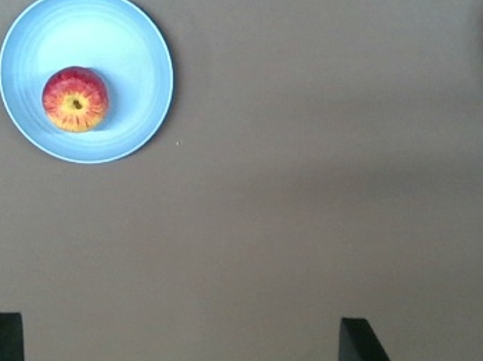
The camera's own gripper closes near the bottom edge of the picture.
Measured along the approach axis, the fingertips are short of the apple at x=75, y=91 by 16.4 inches.
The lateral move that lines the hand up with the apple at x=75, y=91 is 5.5 inches left.
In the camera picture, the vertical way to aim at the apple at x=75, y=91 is up.
